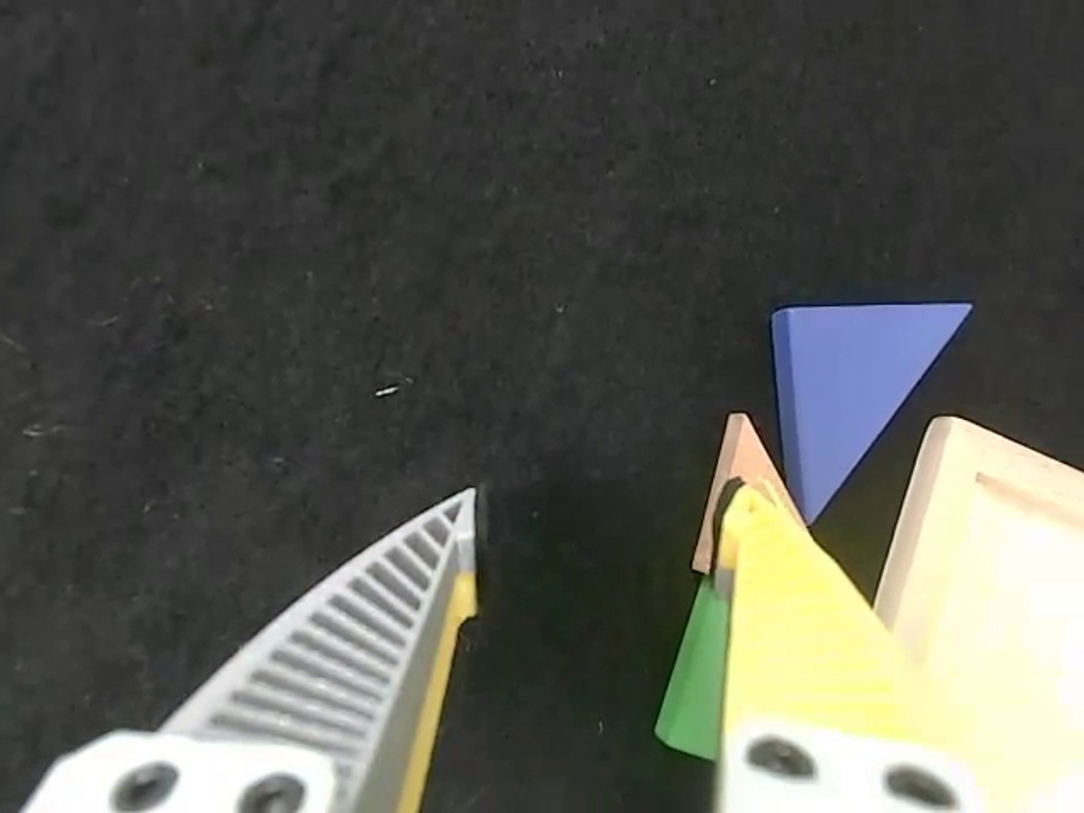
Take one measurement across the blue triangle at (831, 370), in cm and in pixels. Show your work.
Physical span ≈ 3.3 cm
Endpoints: (773, 327), (892, 416)
Span in pixels = √((892 - 773)² + (416 - 327)²) = 149 px
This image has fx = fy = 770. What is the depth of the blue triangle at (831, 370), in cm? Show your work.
Distance from the camera = focal length · physical span / span in pixels = 770 · 3.3 / 149 = 17.1 cm
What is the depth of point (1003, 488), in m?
0.175
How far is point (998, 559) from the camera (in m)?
0.174
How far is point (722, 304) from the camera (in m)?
0.172
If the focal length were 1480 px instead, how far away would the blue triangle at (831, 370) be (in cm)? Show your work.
Distance from the camera = focal length · physical span / span in pixels = 1480 · 3.3 / 149 = 32.8 cm
